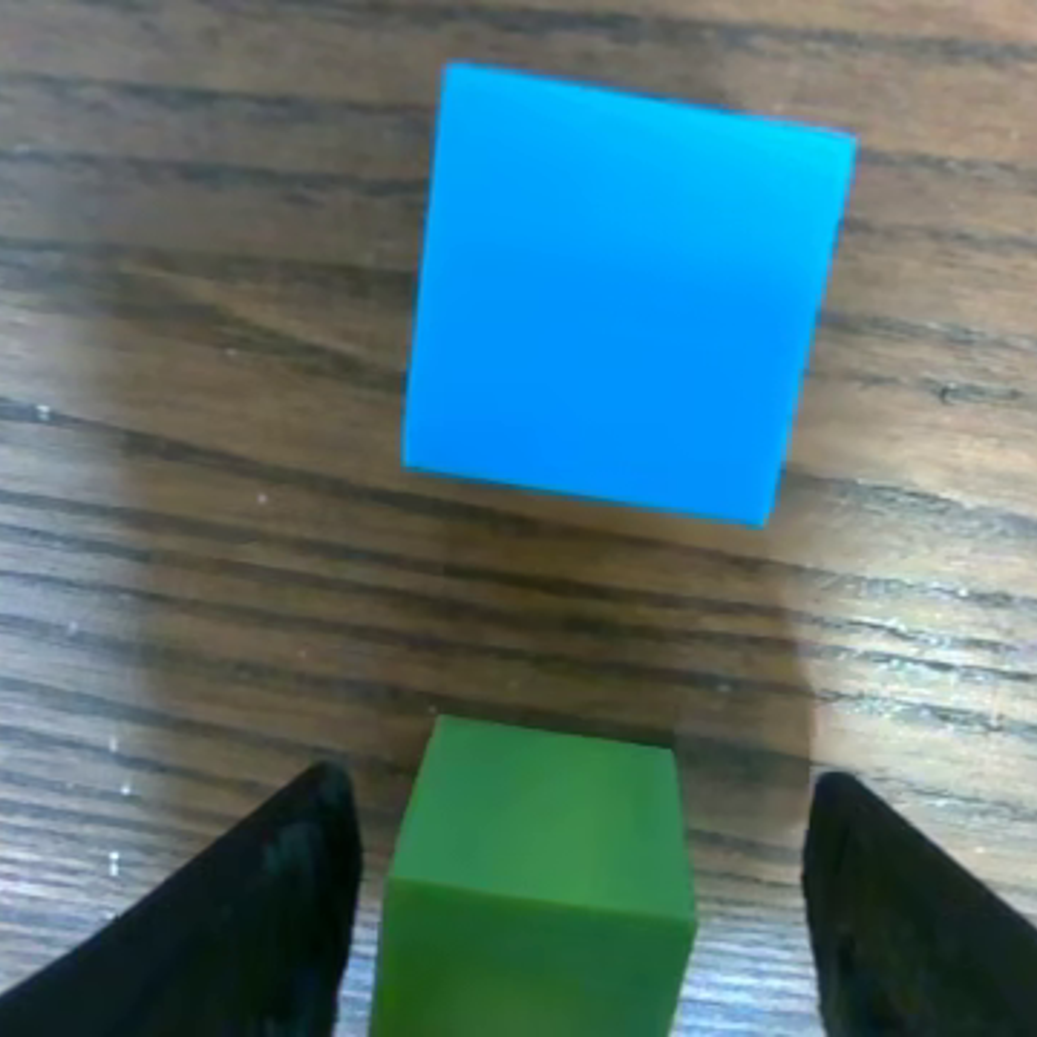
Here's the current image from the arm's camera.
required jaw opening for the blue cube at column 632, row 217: 2.6 cm
